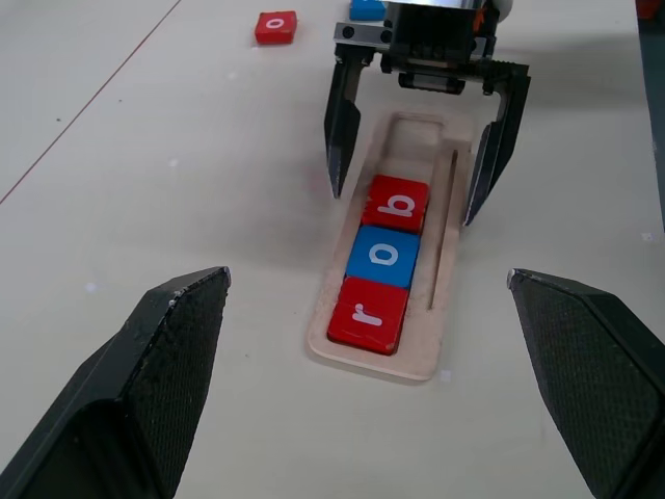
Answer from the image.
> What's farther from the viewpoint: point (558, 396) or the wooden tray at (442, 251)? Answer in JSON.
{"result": "wooden tray at (442, 251)"}
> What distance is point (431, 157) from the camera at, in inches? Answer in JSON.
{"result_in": 9.4}
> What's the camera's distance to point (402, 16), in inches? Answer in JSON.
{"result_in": 6.9}
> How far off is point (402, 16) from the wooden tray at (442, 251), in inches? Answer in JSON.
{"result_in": 4.3}
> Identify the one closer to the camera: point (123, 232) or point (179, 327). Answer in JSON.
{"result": "point (179, 327)"}
